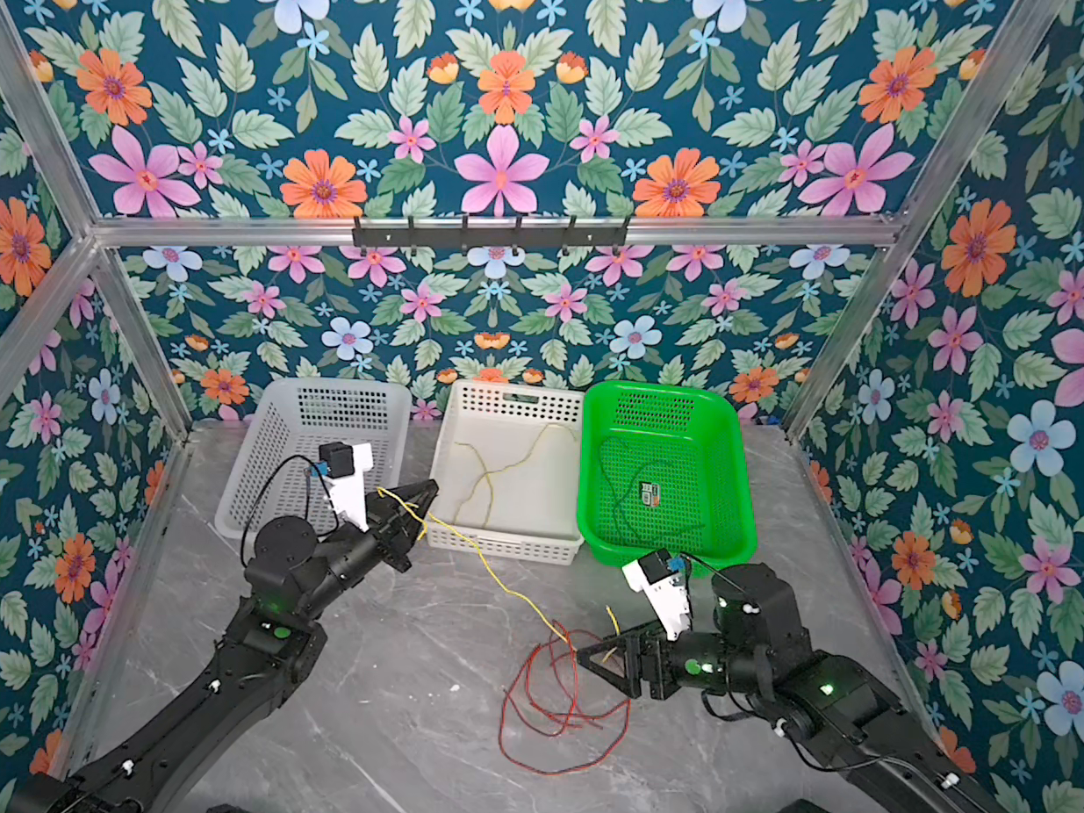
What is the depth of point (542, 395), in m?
1.176
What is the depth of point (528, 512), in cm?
112.0
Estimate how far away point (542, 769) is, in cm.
83.1
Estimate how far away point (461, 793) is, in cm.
81.8
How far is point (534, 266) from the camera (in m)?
1.013
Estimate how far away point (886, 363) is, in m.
1.013
